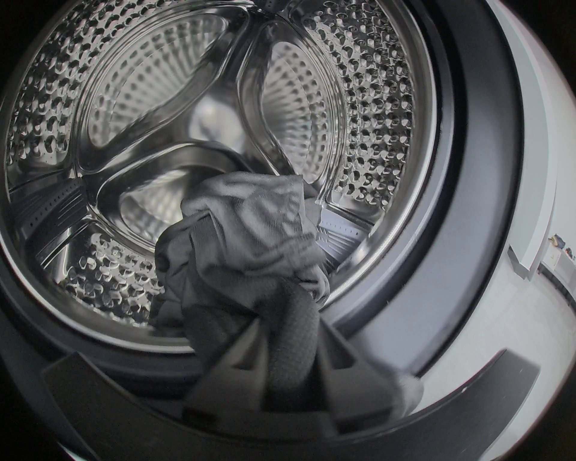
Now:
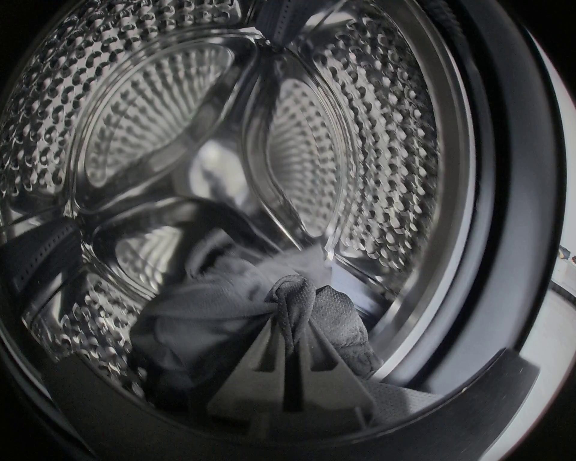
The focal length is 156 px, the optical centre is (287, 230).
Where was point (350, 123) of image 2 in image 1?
[339, 80]
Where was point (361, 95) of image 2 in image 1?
[348, 55]
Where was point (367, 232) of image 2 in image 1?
[355, 178]
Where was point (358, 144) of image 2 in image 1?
[347, 99]
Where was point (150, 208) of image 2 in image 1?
[151, 159]
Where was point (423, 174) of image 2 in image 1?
[404, 123]
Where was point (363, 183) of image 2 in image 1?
[351, 135]
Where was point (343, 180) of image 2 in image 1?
[334, 133]
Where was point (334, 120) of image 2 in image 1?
[324, 78]
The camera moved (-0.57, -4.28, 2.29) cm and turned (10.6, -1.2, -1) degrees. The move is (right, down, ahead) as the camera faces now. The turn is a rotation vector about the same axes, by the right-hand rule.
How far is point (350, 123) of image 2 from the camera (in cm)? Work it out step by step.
Match in image 1: (339, 80)
Lens distortion: too large to triangulate
Depth by eye ≈ 23.4 cm
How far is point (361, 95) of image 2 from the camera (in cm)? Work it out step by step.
Match in image 1: (348, 55)
Lens distortion: too large to triangulate
Depth by eye ≈ 17.9 cm
